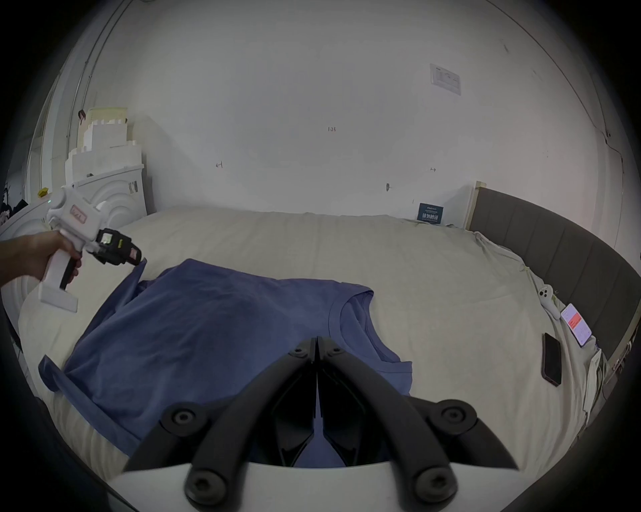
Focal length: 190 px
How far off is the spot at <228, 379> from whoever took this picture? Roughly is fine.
approximately 0.19 metres
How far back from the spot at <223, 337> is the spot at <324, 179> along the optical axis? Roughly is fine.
approximately 0.72 metres
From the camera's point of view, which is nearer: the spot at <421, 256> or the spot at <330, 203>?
the spot at <421, 256>
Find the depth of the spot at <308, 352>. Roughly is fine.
approximately 0.09 metres
